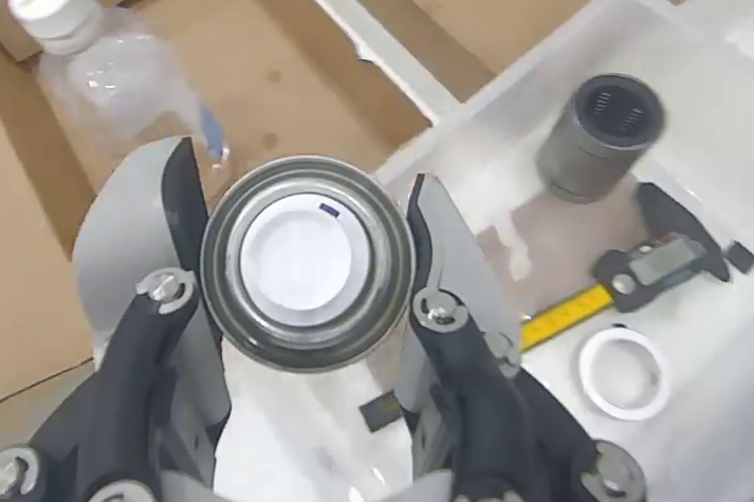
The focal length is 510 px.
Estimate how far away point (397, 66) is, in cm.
38.9
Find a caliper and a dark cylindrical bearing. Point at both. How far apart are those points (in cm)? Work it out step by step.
Caliper: pixel (659, 263), depth ~ 28.8 cm
Dark cylindrical bearing: pixel (598, 135), depth ~ 26.7 cm
Gap across the image ~ 8.7 cm
Depth gap = 28.8 - 26.7 = 2.1 cm
Distance = sqrt(gap across the image**2 + depth gap**2) = sqrt(8.7**2 + 2.1**2) = 8.9 cm
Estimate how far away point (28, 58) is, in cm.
43.6
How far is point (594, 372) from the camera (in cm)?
28.4
